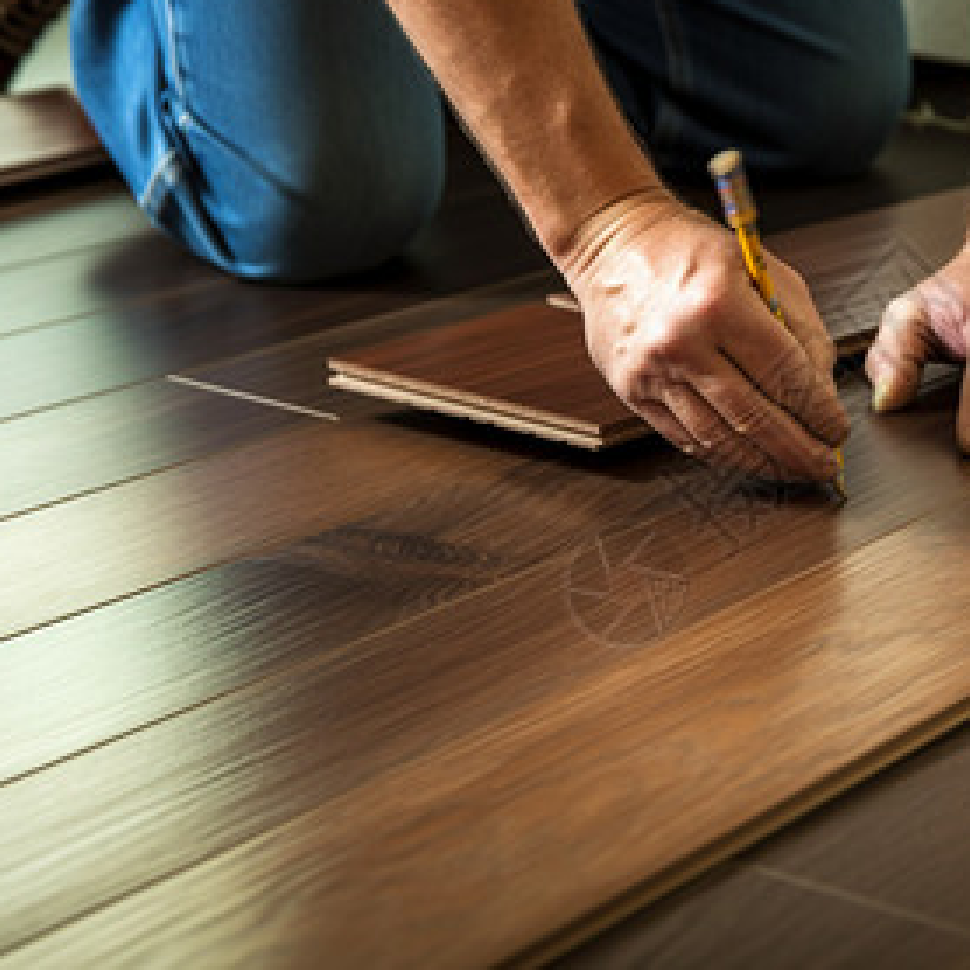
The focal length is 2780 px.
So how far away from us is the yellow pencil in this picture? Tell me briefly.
Roughly 1.23 m.
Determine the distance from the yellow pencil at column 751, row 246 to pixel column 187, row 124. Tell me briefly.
Estimated: 0.57 m.
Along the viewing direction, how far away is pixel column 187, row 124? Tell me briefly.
Pixel column 187, row 124 sits about 1.68 m away.
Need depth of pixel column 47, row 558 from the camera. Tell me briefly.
It's about 1.27 m away.
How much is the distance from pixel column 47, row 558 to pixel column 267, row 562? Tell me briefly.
I get 0.10 m.
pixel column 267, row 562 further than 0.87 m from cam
Yes
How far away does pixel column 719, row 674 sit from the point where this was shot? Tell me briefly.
Looks like 1.14 m.
